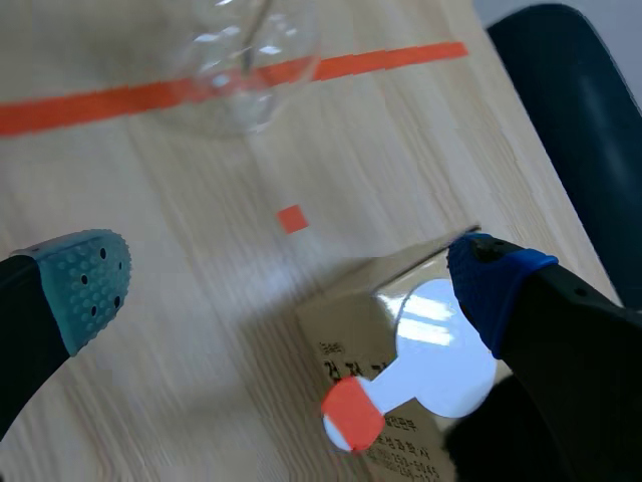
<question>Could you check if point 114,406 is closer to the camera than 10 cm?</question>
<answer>nope</answer>
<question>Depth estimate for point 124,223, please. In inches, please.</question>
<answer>9.6 in</answer>
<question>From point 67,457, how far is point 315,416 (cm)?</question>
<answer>14.4 cm</answer>
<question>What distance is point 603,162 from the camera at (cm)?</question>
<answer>50.5 cm</answer>
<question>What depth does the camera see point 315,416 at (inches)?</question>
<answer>10.6 in</answer>
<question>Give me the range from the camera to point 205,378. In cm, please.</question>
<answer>24.3 cm</answer>
